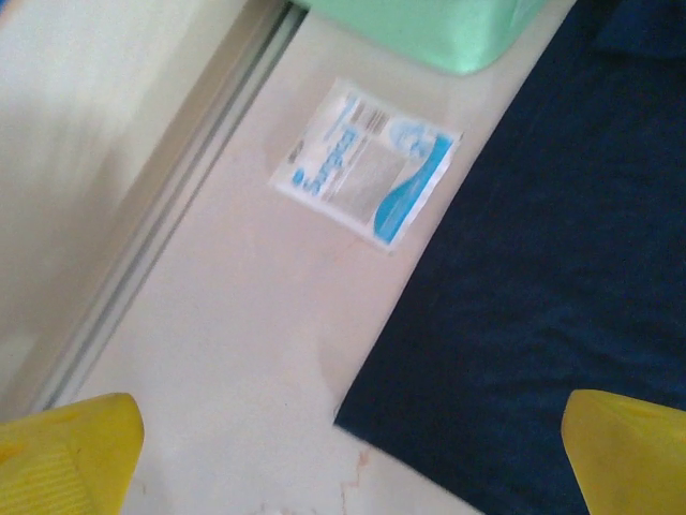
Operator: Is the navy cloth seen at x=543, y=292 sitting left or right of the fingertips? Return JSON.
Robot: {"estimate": "right"}
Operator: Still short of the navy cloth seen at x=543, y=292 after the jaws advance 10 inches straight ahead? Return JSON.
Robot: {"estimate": false}
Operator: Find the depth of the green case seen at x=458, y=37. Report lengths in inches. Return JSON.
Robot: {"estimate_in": 10.8}
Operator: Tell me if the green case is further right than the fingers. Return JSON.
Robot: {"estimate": true}
